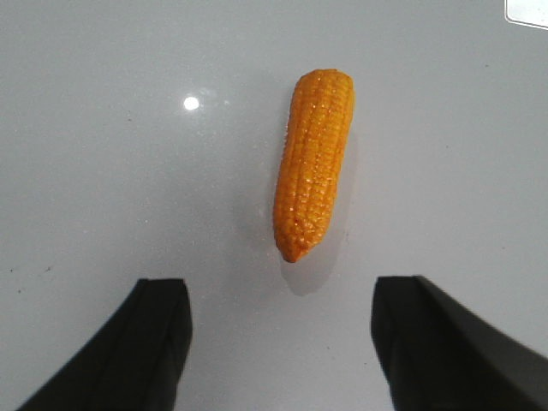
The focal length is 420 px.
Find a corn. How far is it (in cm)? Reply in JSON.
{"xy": [322, 103], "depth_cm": 27.9}
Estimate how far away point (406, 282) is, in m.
0.103
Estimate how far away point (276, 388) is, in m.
0.262
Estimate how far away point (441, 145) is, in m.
0.323
